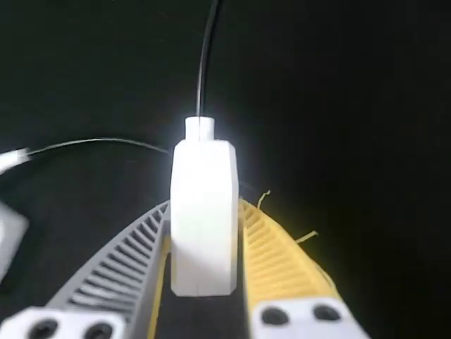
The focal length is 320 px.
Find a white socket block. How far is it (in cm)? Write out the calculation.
Position in the image: (204, 180)
Endpoints: (204, 117), (204, 295)
Apparent size = 295 - 117 = 178 px
Actual size: about 6.4 cm
Distance = focal length * actual size / apparent size = 320 * 6.4 / 178 = 11.5 cm
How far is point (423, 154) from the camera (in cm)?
17.4
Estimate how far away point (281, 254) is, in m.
0.098
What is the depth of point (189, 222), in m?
0.108
